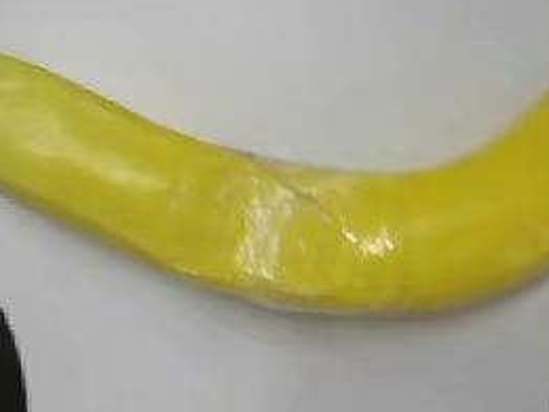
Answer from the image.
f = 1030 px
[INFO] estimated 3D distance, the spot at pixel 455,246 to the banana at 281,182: 4.2 cm
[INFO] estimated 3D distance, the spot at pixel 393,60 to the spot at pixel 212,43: 4.7 cm
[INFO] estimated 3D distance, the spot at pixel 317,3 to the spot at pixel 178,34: 3.7 cm
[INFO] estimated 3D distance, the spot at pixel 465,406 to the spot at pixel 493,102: 7.8 cm
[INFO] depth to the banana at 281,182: 23.5 cm
